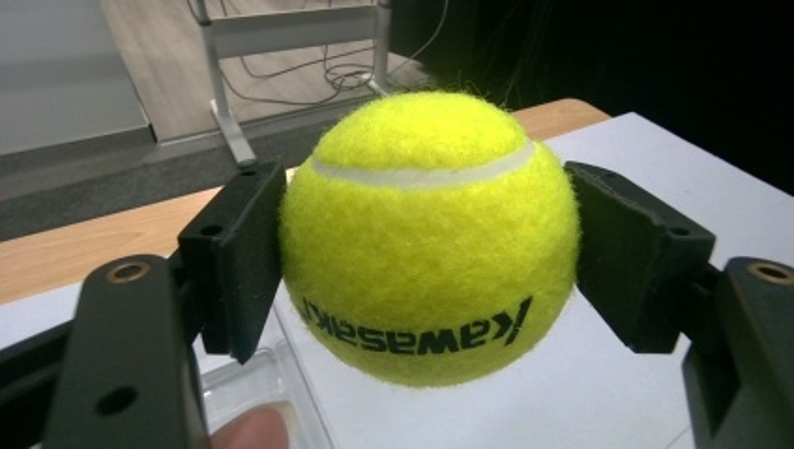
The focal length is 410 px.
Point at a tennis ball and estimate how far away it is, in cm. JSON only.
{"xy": [426, 232], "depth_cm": 7.8}
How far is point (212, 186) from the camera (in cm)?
142.4
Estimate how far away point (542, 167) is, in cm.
8.9
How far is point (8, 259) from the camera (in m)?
0.34
